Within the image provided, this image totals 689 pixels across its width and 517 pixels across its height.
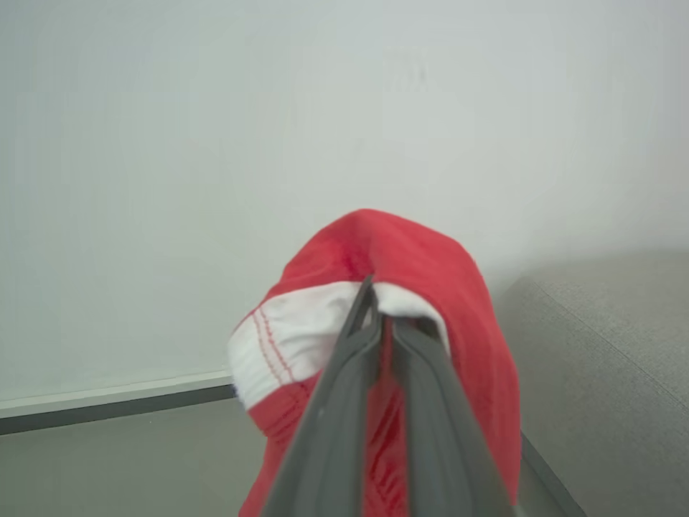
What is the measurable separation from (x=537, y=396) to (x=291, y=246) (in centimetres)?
44.9

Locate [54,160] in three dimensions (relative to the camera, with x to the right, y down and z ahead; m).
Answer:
(-0.339, -0.115, 0.433)

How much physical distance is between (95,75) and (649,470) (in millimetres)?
774

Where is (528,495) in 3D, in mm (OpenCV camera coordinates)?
(307, 398, 521)

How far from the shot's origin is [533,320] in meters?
0.517

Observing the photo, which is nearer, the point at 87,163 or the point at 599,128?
the point at 87,163

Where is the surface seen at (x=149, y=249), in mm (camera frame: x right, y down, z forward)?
(-270, -12, 512)

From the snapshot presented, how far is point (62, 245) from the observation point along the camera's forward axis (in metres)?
0.480

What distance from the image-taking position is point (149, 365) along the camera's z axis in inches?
23.71

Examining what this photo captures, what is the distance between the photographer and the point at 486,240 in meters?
0.666

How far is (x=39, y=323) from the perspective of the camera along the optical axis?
20.51 inches

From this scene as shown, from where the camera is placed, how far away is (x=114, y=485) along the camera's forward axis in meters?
0.508

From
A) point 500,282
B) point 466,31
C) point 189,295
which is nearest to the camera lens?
point 466,31

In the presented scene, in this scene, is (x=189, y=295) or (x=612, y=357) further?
(x=189, y=295)

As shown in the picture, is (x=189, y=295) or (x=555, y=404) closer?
(x=555, y=404)

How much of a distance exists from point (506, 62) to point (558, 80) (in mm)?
112

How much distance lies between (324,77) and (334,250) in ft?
1.336

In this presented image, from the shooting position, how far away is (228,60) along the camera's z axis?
429mm

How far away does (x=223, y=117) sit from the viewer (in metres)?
0.456

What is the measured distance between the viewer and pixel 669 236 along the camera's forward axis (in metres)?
0.829

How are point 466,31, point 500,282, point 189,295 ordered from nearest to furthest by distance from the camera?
point 466,31, point 189,295, point 500,282

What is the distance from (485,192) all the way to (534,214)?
0.143 metres

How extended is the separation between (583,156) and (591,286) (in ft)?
0.929
